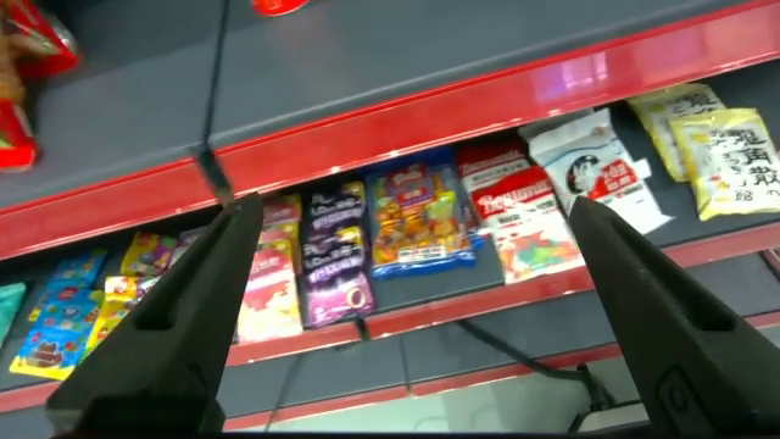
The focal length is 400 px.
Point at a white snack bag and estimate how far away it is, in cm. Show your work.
Location: (580, 153)
Endpoints: (562, 202), (633, 161)
Size in pixels = √((633 - 562)² + (202 - 161)²) = 82 px
Real size ≈ 12.6 cm
Distance = focal length · real size / size in pixels = 400 · 12.6 / 82 = 61.5 cm
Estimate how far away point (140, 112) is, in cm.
33.2
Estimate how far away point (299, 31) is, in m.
0.337
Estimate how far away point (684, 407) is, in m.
0.080
